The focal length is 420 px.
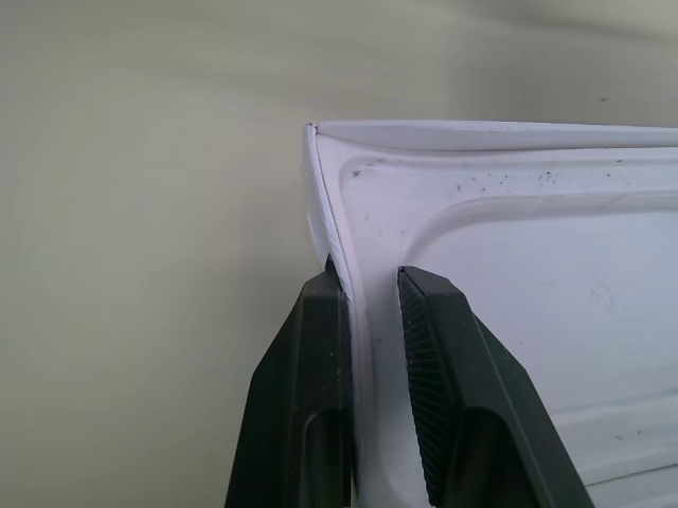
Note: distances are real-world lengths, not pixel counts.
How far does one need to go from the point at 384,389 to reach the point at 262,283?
1.57 inches

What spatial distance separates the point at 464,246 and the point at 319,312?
0.192 ft

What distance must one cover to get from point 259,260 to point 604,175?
0.356 ft

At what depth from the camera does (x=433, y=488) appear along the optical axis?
6.8 cm

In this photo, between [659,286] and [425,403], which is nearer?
[425,403]

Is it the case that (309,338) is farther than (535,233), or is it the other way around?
(535,233)

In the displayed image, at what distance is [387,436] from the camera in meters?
0.08

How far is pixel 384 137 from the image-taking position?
11.0cm

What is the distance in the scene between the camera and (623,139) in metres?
0.13

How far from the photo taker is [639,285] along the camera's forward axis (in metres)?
0.12

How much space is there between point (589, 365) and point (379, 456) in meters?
0.06

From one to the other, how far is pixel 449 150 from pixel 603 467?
88 mm

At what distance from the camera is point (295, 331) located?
69mm

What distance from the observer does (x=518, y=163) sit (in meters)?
0.12

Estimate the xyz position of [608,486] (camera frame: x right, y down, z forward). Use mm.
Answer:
(64, 55, 97)

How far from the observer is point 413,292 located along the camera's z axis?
7.7 cm

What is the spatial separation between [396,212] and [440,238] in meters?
0.01

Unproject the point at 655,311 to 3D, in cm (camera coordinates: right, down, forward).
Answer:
(9.2, 1.7, 11.8)

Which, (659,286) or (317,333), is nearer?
(317,333)

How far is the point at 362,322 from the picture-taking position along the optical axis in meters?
0.09

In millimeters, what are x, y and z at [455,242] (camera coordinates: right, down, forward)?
(33, -3, 114)
